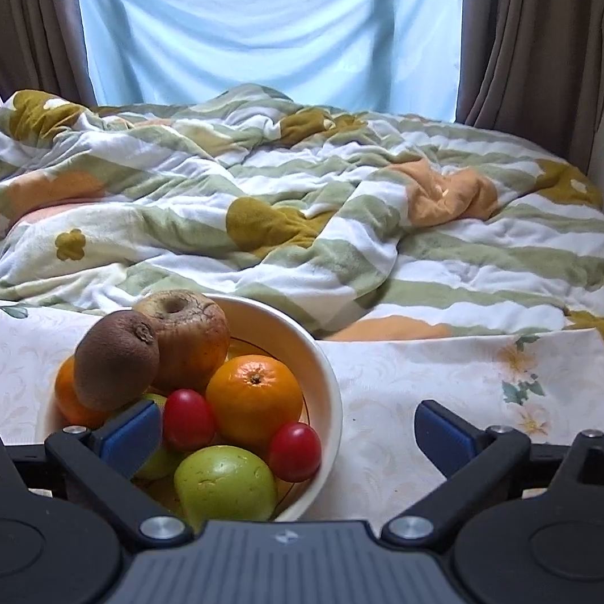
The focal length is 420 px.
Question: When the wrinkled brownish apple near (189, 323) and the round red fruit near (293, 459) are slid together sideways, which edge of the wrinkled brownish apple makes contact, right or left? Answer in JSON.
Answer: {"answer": "right"}

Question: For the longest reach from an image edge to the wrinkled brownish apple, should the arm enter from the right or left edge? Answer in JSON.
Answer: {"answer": "right"}

